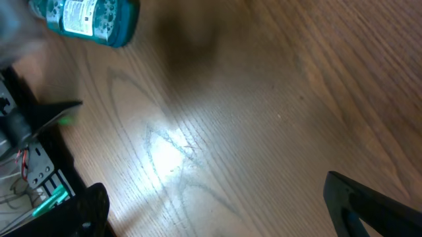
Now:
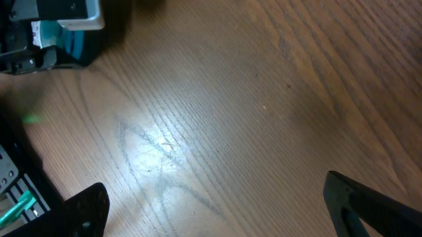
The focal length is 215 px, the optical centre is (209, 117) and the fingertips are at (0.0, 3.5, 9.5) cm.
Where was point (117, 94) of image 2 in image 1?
[145, 100]
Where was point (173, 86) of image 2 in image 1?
[197, 95]
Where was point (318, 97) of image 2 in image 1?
[328, 108]
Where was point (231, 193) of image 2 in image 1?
[246, 193]
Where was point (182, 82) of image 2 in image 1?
[205, 91]
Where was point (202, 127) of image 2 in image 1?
[221, 132]
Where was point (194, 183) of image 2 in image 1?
[212, 183]
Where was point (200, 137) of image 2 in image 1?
[219, 142]
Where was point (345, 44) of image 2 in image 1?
[354, 62]
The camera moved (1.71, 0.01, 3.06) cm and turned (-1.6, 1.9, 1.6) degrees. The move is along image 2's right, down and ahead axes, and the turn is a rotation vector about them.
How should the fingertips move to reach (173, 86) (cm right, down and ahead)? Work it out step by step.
Same point in image 1: (197, 95)
Lens distortion: small
Without the rotation = (197, 95) rotated by (1.6, -1.9, -1.6) degrees = (189, 89)
Shift in x = 189 - 173 = 16 px
Pixels from centre = 189 - 209 = -20 px
Depth = (focal length * move right - pixels from centre * move ahead) / shift = (215 * 1.71 - (-20) * 3.06) / 16 = (367.65 - (-61.2)) / 16 = 428.85 / 16 = 26.8 cm
Right of the camera = (x - centre x) * depth / focal length = (173 - 209) * 26.8 / 215 = -4.5 cm
Down from the camera = (y - centre y) * depth / focal length = (86 - 117) * 26.8 / 215 = -3.9 cm
Offset = (right, down, depth) - fingertips = (-4.5, -3.9, 26.8) - (0.0, 3.5, 9.5) = (-4.5, -7.4, 17.3) cm
Is that point where the fingertips would close? no
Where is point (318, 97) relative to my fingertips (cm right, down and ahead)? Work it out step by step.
Same point in image 1: (328, 108)
Lens distortion: small
Without the rotation = (328, 108) rotated by (1.6, -1.9, -1.6) degrees = (319, 99)
Shift in y = 99 - 97 = 2 px, too small to triangulate
Depth ~ 23.5 cm
Right of the camera ~ 12.1 cm
Down from the camera ~ -2.3 cm
Offset = (right, down, depth) - fingertips = (12.1, -2.3, 23.5) - (0.0, 3.5, 9.5) = (12.1, -5.8, 14.0) cm
Is that point where the fingertips would close? no
